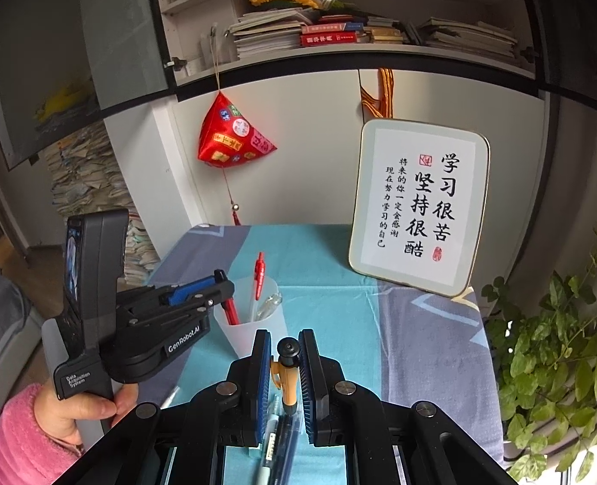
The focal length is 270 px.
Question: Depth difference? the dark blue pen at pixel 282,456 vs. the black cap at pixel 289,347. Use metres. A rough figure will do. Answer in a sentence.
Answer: The gap is 0.09 meters.

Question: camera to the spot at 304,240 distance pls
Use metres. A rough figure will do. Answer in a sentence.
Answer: I'd estimate 0.51 meters.

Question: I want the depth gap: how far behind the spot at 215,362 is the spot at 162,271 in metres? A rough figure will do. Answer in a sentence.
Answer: I'd say 0.18 meters.

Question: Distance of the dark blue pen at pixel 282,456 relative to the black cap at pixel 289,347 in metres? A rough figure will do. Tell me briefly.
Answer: roughly 0.19 meters

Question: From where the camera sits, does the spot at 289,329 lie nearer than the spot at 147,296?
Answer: nope

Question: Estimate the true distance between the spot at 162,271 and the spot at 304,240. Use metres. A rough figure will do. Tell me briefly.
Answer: About 0.29 meters.

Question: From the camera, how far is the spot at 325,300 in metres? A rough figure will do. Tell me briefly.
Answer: Roughly 0.38 meters from the viewpoint.

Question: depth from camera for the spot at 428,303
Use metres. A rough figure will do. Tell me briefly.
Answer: Estimated at 0.34 meters.

